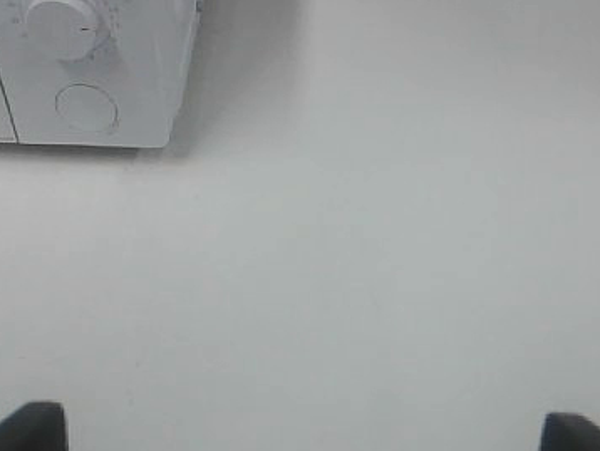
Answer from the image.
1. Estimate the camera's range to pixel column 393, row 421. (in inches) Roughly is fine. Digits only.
16
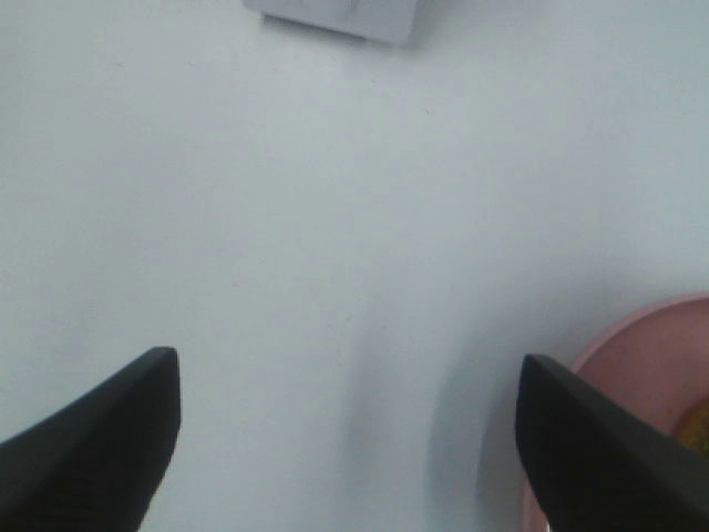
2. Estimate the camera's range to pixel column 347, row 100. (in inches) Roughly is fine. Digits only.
12
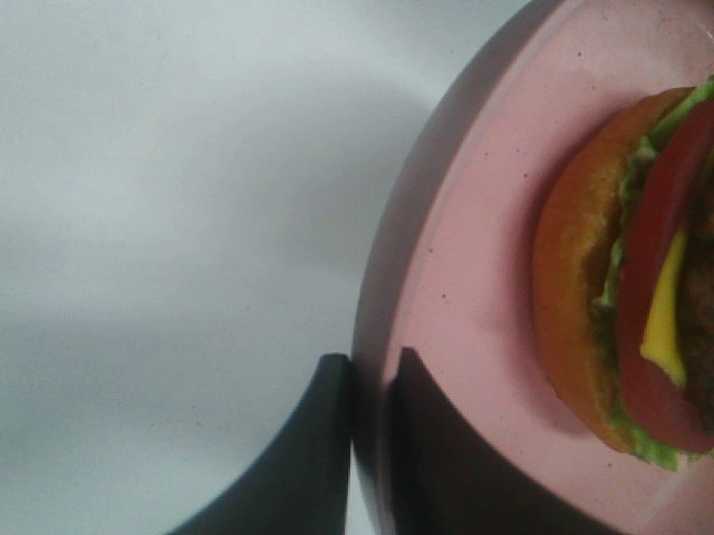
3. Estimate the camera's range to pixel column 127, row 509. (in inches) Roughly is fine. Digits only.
11
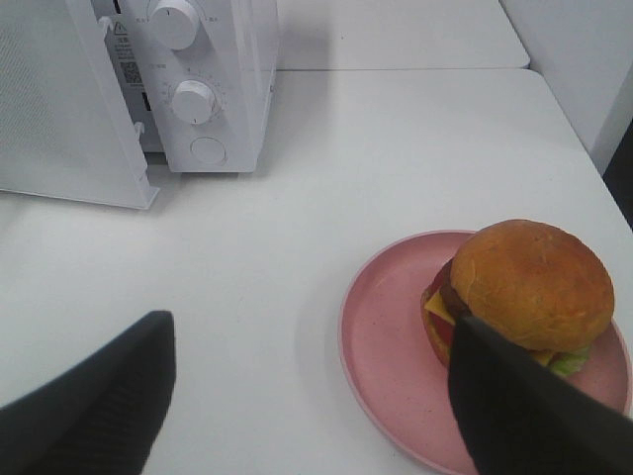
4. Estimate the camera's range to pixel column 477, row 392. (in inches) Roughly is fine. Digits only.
4
